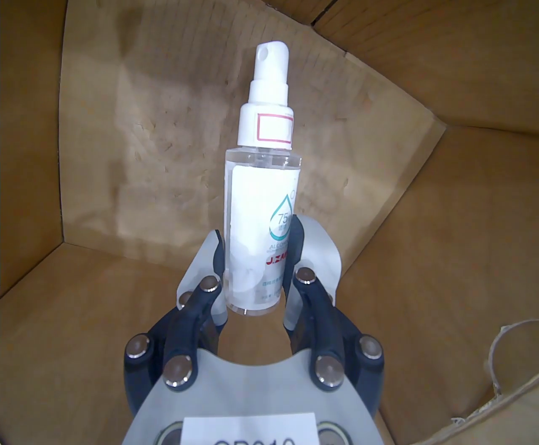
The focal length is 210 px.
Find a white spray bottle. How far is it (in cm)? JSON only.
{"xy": [262, 169], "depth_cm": 8.7}
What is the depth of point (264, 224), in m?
0.095
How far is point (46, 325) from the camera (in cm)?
11.9
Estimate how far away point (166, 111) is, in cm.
13.8
